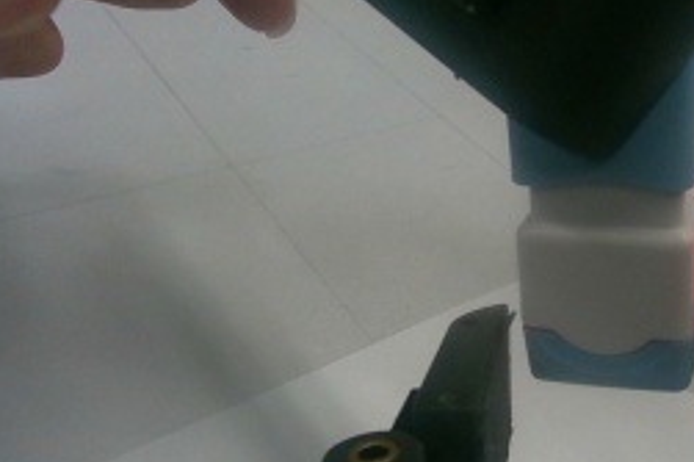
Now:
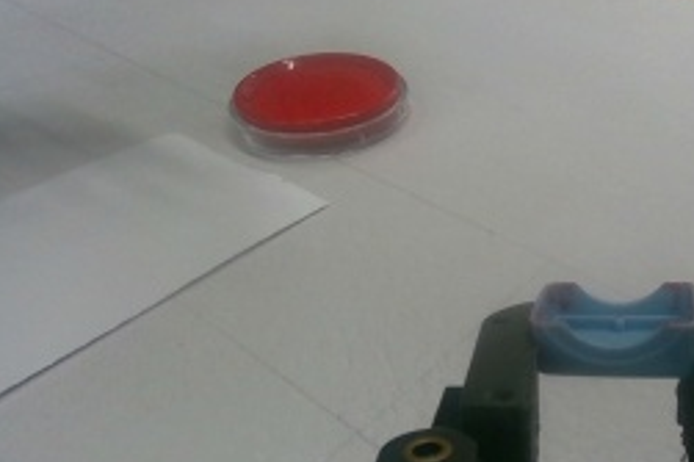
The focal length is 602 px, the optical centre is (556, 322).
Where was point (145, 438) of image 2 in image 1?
out of view
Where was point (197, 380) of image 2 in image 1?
out of view
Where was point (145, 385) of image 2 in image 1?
out of view
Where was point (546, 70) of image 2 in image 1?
out of view
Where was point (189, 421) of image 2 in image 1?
out of view
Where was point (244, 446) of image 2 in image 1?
out of view
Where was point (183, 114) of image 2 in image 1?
hidden
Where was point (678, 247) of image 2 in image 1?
out of view
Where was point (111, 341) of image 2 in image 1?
out of view
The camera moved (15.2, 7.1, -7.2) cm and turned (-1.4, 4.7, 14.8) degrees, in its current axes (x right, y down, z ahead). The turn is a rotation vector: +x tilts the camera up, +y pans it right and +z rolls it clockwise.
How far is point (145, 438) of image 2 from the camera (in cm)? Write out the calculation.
Match in image 1: out of view, so can't triangulate
Estimated depth: about 16.1 cm
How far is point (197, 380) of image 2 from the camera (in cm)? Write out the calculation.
Match in image 1: out of view, so can't triangulate
Estimated depth: about 17.6 cm
